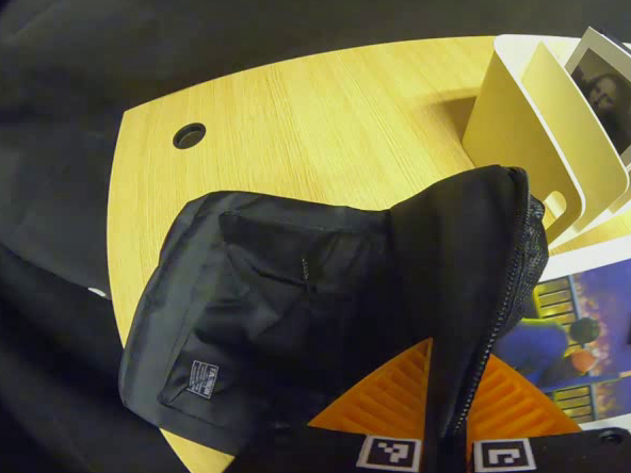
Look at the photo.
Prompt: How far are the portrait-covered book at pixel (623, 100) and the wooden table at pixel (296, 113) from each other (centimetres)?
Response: approx 47.3 cm

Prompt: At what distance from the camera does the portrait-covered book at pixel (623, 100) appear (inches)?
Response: 9.6 in from the camera.

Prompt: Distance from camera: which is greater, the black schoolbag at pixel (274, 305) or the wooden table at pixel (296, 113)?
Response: It's the wooden table.

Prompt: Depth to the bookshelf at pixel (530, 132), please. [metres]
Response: Roughly 0.291 m from the viewpoint.

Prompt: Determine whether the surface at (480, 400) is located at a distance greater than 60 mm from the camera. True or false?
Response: True

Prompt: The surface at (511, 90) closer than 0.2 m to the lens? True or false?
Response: False

